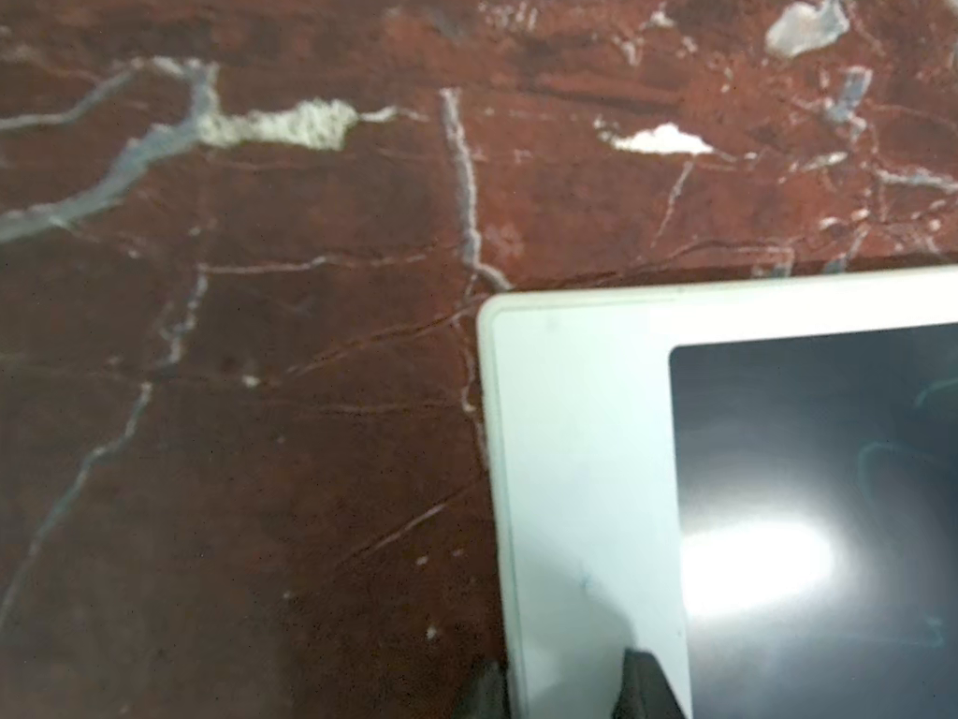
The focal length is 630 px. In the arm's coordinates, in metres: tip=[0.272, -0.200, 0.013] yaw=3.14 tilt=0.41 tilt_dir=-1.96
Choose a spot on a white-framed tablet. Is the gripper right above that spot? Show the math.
White-framed tablet: at (587, 356)
Spot straight below the gripper: (557, 676)
Error right in the picture ≈ 0.004 m
Error up in the picture ≈ 0.046 m
Picture right, in the arm's axes = (cos(yaw), sin(yaw)) = (cos(3.14), sin(3.14)) = (-1.000, 0.002)
Picture up, in the arm's axes = (-sin(yaw), cos(yaw)) = (-0.002, -1.000)
Move = error right × picture right + error up × picture up = 0.004 × (-1.000, 0.002) + 0.046 × (-0.002, -1.000) = (-0.004, -0.046) m
Target = tip + move = (0.272, -0.200) + (-0.004, -0.046) = (0.268, -0.246) m
Distance to move = √((-0.004)² + (-0.046)²) = 0.046 m
Lined up (within 0.02 m)? 0.046 ≥ 0.02, so no
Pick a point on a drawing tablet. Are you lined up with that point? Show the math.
Drawing tablet: at (887, 492)
Spot straight below the gripper: (557, 676)
Error right in the picture ≈ 0.053 m
Error up in the picture ≈ 0.024 m
Picture right, in the arm's axes = (cos(yaw), sin(yaw)) = (cos(3.14), sin(3.14)) = (-1.000, 0.002)
Picture up, in the arm's axes = (-sin(yaw), cos(yaw)) = (-0.002, -1.000)
Move = error right × picture right + error up × picture up = 0.053 × (-1.000, 0.002) + 0.024 × (-0.002, -1.000) = (-0.053, -0.024) m
Target = tip + move = (0.272, -0.200) + (-0.053, -0.024) = (0.219, -0.224) m
Distance to move = √((-0.053)² + (-0.024)²) = 0.058 m
Lined up (within 0.02 m)? 0.058 ≥ 0.02, so no
